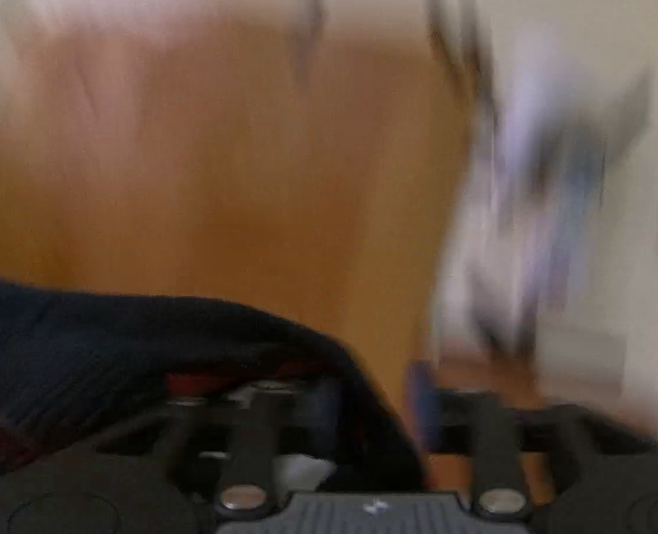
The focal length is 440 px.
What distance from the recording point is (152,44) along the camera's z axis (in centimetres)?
36.0

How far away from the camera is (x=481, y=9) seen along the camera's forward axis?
29.3 centimetres

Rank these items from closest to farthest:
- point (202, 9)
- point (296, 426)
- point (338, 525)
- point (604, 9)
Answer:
point (338, 525) → point (296, 426) → point (604, 9) → point (202, 9)

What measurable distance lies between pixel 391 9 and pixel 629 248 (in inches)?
10.28

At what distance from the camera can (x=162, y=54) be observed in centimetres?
35.7

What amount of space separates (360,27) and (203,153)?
0.161 m

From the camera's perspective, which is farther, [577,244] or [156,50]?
[156,50]

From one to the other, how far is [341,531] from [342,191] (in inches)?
10.88

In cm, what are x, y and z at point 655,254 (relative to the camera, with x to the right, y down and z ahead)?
(23.8, -1.3, 25.8)

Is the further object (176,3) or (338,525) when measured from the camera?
(176,3)

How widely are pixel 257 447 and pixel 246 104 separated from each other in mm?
313

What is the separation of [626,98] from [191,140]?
1.146ft

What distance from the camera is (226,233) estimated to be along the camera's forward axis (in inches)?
13.21

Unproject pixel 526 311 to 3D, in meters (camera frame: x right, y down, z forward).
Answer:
(0.136, 0.030, 0.281)

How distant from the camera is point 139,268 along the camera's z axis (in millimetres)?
354

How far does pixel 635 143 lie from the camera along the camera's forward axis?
26.2cm

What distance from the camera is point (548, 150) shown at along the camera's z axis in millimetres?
281

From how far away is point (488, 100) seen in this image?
29.0 cm

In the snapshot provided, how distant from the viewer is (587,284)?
0.269 m

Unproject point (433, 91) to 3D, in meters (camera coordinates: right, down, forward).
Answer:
(0.074, -0.131, 0.301)

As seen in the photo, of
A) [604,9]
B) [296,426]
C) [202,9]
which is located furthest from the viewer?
[202,9]

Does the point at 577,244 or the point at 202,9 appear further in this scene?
the point at 202,9

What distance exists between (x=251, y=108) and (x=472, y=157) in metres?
0.175
